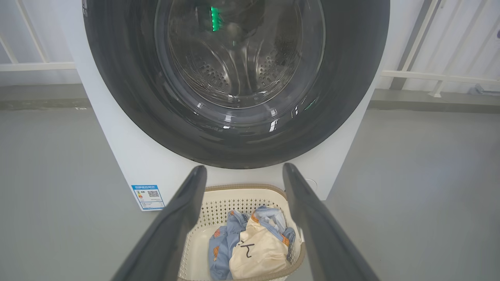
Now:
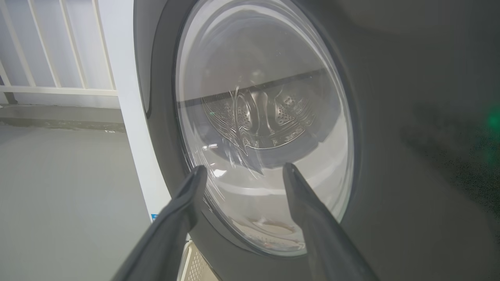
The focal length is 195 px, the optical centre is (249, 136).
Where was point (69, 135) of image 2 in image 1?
[36, 116]
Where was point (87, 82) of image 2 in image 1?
[47, 55]
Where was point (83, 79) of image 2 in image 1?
[41, 51]
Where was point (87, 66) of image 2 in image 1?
[43, 36]
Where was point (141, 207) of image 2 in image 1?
[123, 181]
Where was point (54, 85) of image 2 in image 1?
[9, 61]
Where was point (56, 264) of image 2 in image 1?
[38, 244]
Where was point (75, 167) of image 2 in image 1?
[46, 148]
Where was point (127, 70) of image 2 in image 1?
[74, 21]
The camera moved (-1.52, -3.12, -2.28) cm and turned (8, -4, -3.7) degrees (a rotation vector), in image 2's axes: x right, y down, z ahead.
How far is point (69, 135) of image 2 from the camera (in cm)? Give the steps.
Same point in image 1: (36, 116)
Lens distortion: too large to triangulate
Depth by eye ≈ 109.5 cm
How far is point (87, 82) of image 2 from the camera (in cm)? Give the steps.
Same point in image 1: (47, 55)
Lens distortion: too large to triangulate
Depth by eye ≈ 110.6 cm
